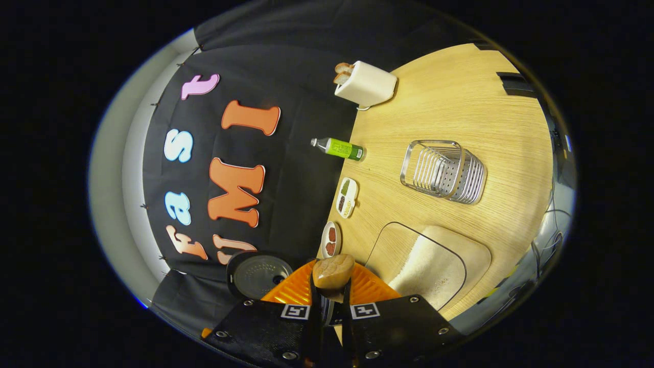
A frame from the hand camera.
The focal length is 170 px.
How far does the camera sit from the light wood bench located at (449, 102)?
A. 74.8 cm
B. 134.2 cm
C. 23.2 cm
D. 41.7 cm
C

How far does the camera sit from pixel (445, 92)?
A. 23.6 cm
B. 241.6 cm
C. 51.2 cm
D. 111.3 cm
A

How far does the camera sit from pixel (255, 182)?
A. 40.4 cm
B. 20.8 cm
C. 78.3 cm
C

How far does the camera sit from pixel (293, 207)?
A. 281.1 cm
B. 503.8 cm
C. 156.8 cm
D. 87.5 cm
D

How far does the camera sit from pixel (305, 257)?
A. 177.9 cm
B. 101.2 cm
B

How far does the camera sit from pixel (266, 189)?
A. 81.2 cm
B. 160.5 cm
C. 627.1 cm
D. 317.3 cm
A

